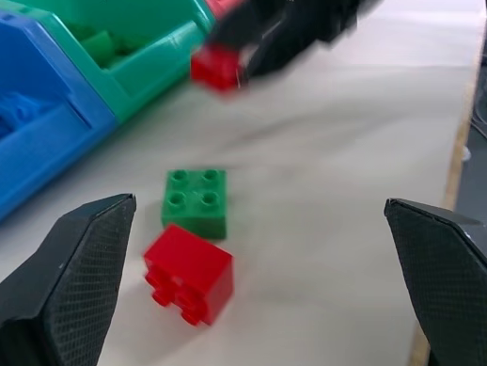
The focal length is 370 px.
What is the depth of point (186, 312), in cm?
16.0
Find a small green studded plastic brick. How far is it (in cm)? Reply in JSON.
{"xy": [194, 205], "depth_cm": 18.9}
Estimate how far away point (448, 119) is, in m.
0.248
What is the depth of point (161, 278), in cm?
15.6
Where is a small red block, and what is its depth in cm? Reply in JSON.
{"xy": [190, 271], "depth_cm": 14.9}
